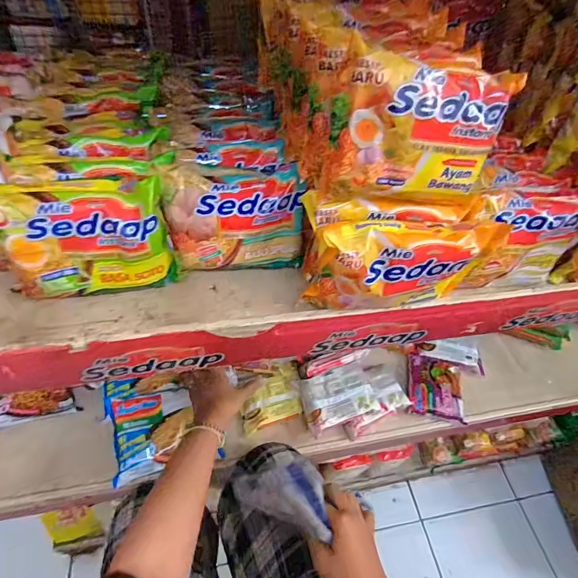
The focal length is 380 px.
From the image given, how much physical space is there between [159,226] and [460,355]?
0.695m

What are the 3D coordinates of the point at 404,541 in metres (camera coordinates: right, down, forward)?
(0.312, 0.683, 1.031)

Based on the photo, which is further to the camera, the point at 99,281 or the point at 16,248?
the point at 99,281

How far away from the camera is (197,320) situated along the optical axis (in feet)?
1.111

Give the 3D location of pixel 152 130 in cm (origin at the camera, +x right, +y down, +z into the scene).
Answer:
(-12.6, -14.6, 35.1)

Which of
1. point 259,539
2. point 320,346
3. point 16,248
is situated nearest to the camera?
point 16,248

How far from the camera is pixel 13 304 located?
33.9 centimetres

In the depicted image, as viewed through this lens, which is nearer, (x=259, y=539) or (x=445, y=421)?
(x=259, y=539)

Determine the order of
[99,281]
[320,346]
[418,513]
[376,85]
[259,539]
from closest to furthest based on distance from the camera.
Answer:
[376,85]
[99,281]
[320,346]
[259,539]
[418,513]

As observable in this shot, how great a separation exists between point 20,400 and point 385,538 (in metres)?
0.961

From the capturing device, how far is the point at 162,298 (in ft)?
1.169

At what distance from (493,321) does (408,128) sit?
24.8 cm

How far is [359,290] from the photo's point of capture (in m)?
0.308

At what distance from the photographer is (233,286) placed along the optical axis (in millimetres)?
375

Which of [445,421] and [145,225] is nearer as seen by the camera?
[145,225]

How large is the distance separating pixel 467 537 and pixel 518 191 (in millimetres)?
1140

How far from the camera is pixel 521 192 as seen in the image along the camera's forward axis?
1.145 ft

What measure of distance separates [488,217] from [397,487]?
1.028 m

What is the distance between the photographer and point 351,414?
651mm

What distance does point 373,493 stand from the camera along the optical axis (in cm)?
112.2

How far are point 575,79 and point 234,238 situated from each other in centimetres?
36.4

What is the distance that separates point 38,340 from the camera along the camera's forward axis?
311mm

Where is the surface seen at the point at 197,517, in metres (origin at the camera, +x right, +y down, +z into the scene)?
(-0.101, 0.252, 0.421)
